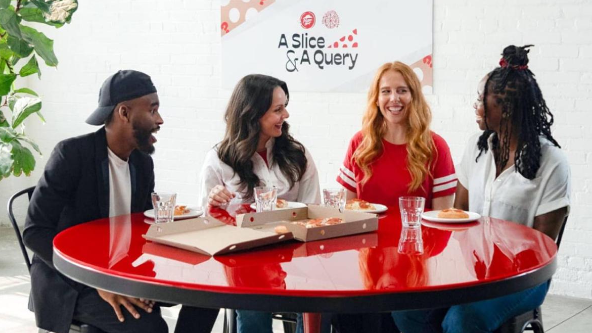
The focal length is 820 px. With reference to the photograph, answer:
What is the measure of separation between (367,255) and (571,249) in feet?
8.84

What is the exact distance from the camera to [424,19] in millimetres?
4752

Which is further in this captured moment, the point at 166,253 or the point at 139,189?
the point at 139,189

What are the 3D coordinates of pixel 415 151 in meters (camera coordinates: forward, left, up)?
(3.35, -0.49, 0.06)

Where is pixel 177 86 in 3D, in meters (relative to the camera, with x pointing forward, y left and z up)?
(5.70, 0.83, 0.56)

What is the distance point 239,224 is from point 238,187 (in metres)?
0.83

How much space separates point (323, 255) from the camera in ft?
7.15

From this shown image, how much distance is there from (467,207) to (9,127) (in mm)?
2497

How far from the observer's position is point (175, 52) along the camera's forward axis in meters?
5.69

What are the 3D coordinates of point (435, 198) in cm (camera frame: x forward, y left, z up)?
(339, -58, -13)

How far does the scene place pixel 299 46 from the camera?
205 inches

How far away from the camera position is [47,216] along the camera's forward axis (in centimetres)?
260

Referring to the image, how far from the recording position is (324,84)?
5133 millimetres

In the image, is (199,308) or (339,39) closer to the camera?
(199,308)

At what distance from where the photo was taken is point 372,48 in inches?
194

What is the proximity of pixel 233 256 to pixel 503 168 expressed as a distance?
1229 millimetres

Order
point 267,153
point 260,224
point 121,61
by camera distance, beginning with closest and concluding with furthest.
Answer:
1. point 260,224
2. point 267,153
3. point 121,61

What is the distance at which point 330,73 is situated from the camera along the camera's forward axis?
16.8 feet

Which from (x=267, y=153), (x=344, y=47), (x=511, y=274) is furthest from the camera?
(x=344, y=47)

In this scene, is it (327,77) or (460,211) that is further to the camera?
(327,77)

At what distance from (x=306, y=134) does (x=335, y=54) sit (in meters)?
0.55

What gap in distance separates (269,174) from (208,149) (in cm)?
229

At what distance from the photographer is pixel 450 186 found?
3375mm
